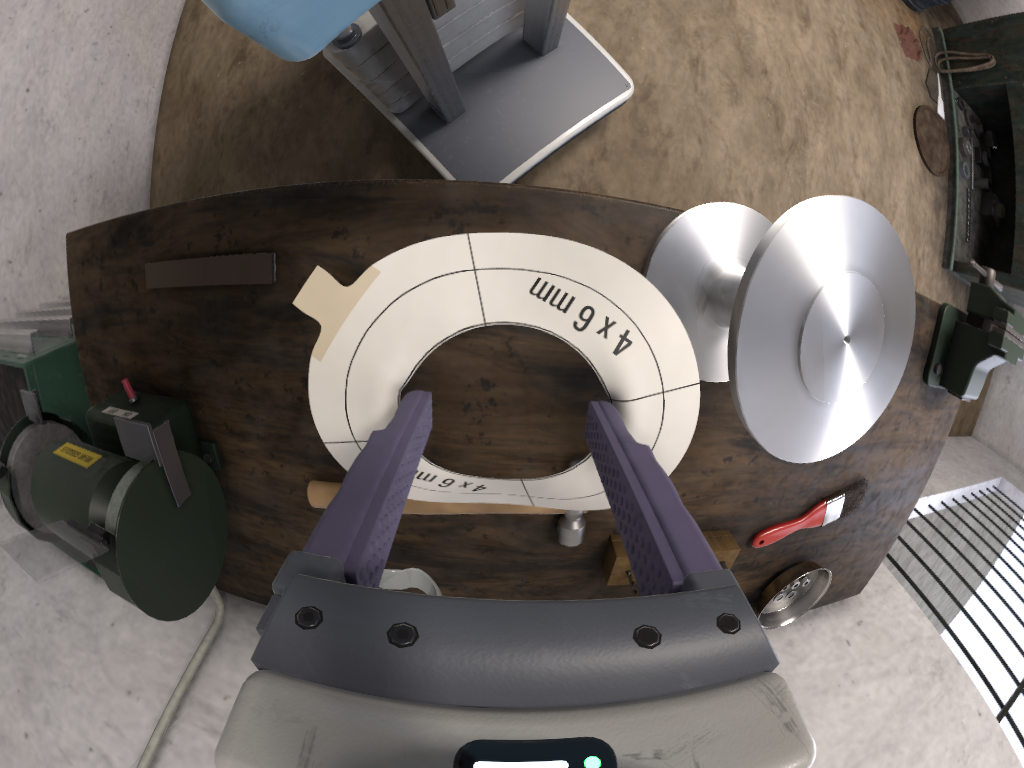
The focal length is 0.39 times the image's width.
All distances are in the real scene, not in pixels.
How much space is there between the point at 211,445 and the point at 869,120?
2.258 meters

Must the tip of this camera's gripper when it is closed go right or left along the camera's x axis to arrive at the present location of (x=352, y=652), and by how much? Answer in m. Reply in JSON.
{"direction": "left", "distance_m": 0.022}

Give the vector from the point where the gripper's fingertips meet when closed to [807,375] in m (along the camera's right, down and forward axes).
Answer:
(0.176, -0.018, 0.022)

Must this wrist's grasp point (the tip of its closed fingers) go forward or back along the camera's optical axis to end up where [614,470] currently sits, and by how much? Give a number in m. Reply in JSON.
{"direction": "back", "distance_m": 0.044}

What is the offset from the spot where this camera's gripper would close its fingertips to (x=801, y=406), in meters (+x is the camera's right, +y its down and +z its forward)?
(0.179, 0.001, 0.032)

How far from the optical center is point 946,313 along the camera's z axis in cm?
32.0

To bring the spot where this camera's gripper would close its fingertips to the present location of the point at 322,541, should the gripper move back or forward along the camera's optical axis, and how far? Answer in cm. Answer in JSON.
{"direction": "back", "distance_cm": 9.1}

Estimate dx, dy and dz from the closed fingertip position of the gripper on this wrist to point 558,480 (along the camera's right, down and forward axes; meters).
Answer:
(0.023, 0.034, 0.019)

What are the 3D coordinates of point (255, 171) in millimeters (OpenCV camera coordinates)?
(-878, -727, 1025)

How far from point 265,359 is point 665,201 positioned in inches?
46.43

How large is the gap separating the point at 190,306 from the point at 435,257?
36.8 centimetres

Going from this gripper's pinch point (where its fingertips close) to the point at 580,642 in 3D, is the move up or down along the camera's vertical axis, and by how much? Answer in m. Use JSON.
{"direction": "down", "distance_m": 0.025}

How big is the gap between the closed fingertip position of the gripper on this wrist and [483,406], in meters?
0.211

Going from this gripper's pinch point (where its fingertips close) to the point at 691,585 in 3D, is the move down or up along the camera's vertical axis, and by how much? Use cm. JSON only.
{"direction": "down", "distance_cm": 3.0}

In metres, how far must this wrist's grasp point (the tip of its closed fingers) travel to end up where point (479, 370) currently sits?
0.200

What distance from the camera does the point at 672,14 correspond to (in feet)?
2.756

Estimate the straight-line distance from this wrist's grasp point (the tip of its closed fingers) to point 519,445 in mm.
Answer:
231

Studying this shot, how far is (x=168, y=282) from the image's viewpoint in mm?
316

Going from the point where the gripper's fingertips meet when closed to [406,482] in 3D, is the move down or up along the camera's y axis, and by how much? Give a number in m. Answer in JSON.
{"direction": "down", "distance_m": 0.018}

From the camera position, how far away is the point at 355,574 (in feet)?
0.232
